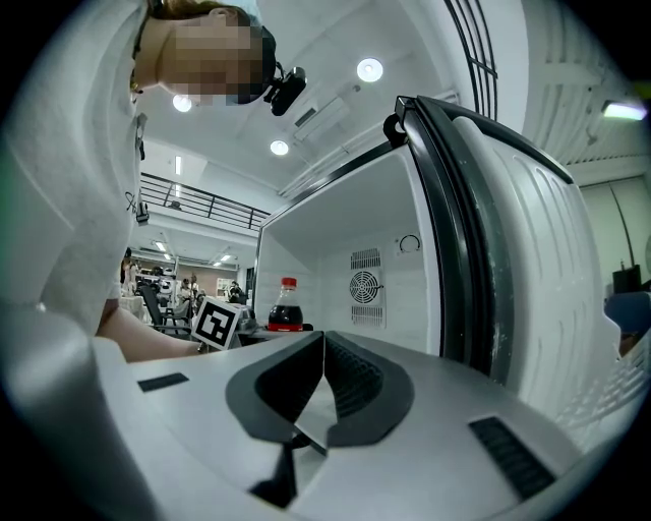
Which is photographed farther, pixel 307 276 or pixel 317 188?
pixel 307 276

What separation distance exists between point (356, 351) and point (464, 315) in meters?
0.067

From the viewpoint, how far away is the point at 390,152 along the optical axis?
0.163m

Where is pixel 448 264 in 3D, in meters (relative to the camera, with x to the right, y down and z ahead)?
(0.079, 0.006, 0.085)

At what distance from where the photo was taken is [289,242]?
0.439 m

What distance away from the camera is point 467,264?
0.232ft

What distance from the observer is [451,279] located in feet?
0.268

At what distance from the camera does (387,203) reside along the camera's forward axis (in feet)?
0.837

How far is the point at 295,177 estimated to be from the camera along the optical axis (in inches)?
191.14

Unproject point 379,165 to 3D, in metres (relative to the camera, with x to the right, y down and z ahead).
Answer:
(0.069, -0.118, 0.179)

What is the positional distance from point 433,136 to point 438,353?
175 mm

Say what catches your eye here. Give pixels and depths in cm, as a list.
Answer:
- fan grille [365,287]: 37.9 cm
- black-edged fridge door [459,235]: 7.6 cm
- bottle [285,309]: 24.8 cm

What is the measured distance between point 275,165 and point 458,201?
5308mm

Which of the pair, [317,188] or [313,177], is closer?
[317,188]

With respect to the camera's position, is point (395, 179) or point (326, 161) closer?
point (395, 179)

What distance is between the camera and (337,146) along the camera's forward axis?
3.705 meters

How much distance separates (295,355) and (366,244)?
364mm

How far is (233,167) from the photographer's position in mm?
3815
